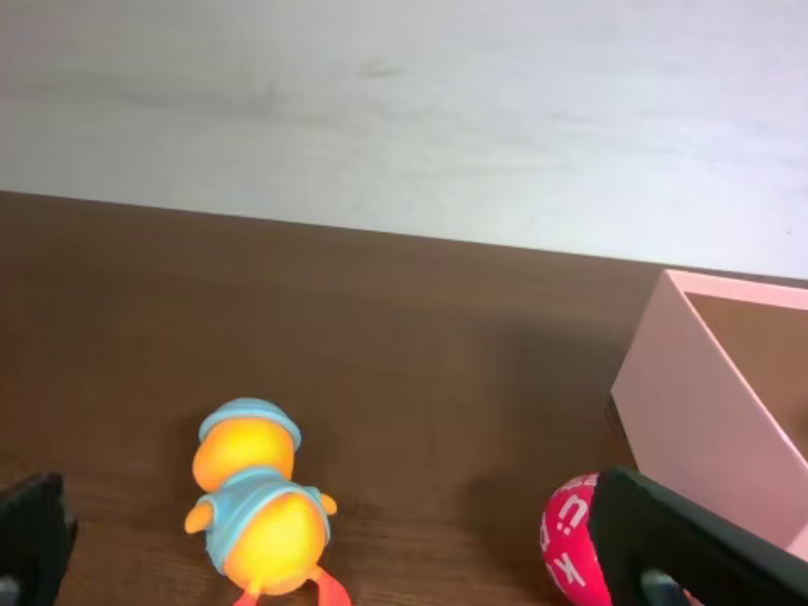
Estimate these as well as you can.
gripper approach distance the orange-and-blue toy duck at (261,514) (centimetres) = 10.6
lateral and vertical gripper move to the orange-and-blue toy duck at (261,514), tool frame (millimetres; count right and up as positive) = -33, -118
